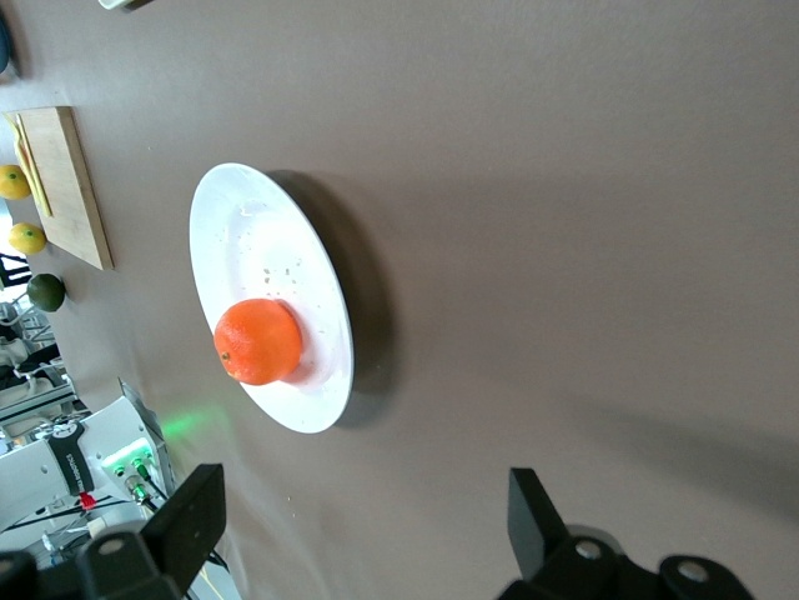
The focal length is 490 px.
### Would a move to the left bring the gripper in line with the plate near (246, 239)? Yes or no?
yes

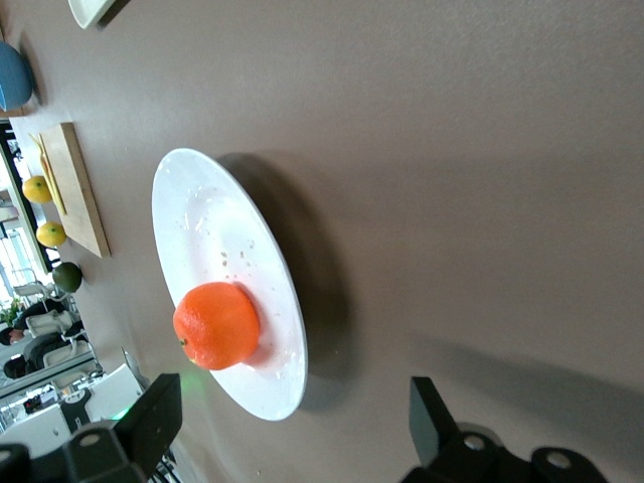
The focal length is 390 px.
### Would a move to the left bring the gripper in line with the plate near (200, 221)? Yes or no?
yes

